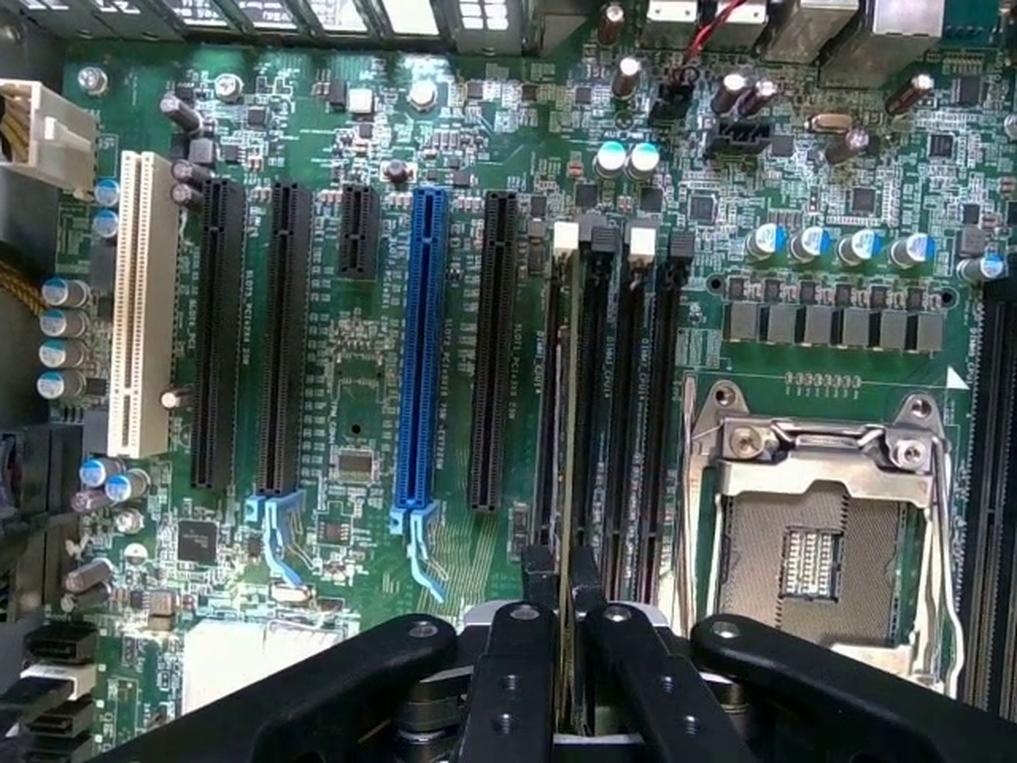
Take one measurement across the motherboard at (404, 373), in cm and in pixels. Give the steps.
True span ~ 27.1 cm
Edge pixels: (45, 396), (981, 337)
Apparent span = sqrt((981 - 45)**2 + (396 - 337)**2) = 938 px
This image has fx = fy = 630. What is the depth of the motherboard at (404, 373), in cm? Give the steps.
Distance from the camera = focal length * true span / apparent span = 630 * 27.1 / 938 = 18.2 cm
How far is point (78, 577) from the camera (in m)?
0.179
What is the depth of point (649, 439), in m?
0.178
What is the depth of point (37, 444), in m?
0.173
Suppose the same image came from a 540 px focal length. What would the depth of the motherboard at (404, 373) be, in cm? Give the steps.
Distance from the camera = focal length * true span / apparent span = 540 * 27.1 / 938 = 15.6 cm
